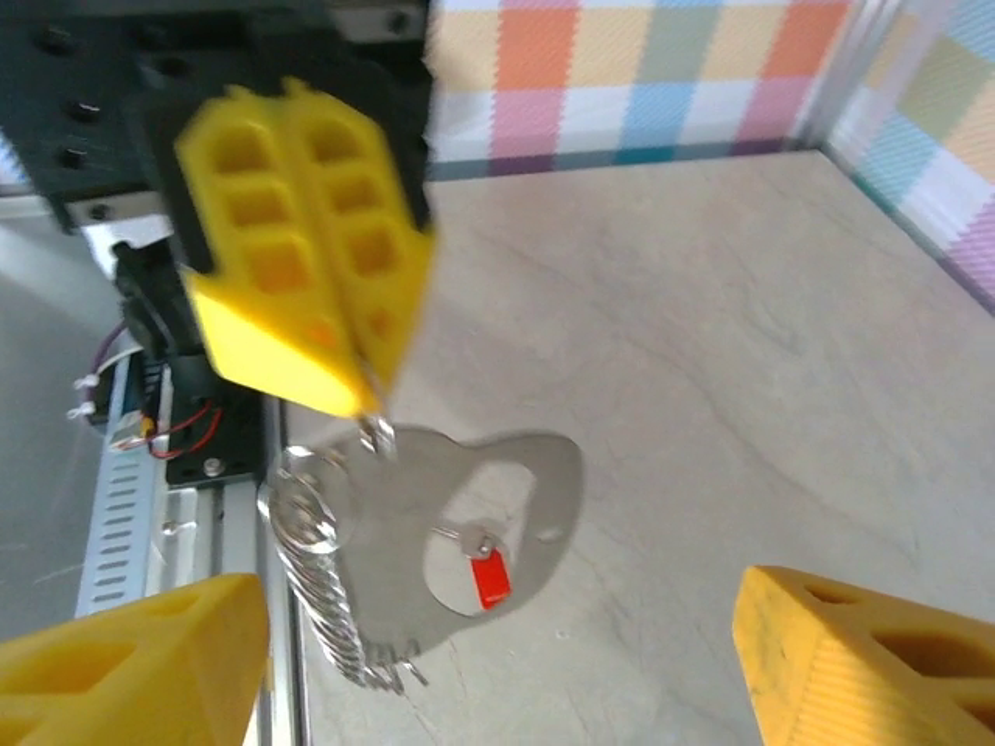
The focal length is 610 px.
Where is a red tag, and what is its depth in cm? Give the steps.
Position in the image: (492, 578)
Endpoints: (486, 557), (498, 604)
Apparent size = sqrt((498 - 486)^2 + (604 - 557)^2) = 49 px
Physical size ≈ 3.2 cm
Depth = focal length * physical size / apparent size = 610 * 3.2 / 49 = 39.8 cm
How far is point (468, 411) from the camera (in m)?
0.506
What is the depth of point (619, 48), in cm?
69.8
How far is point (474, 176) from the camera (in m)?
0.782
